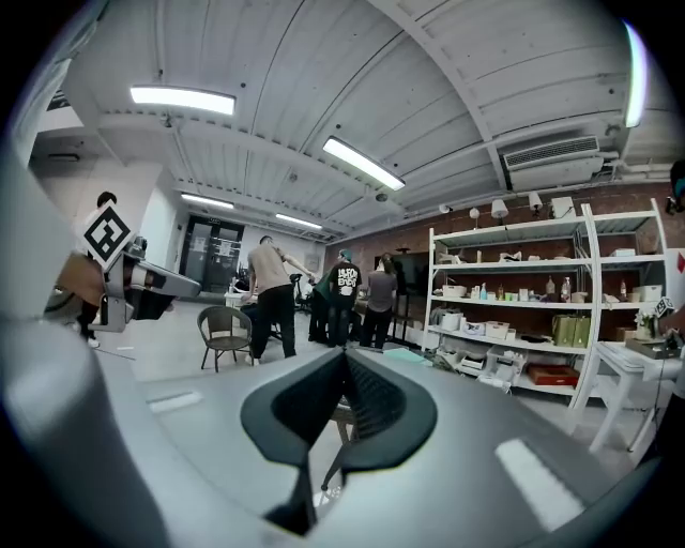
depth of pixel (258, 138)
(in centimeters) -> Roughly 164 centimeters.
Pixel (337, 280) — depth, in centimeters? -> Roughly 244 centimeters.
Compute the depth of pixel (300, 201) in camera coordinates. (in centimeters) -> Roughly 355 centimeters.
